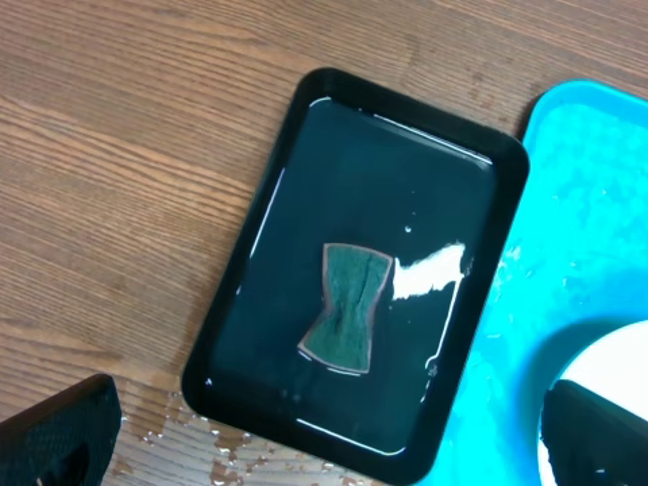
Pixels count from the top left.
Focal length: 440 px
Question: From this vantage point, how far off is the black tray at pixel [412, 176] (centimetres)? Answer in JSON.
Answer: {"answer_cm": 35.7}

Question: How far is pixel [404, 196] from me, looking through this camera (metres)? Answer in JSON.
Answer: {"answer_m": 0.355}

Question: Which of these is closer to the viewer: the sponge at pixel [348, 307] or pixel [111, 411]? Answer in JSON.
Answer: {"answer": "pixel [111, 411]"}

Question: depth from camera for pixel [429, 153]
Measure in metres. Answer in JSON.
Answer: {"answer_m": 0.359}

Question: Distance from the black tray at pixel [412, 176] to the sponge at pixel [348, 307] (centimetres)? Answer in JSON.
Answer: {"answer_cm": 12.0}

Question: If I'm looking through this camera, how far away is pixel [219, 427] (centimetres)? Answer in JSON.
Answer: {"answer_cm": 33.6}

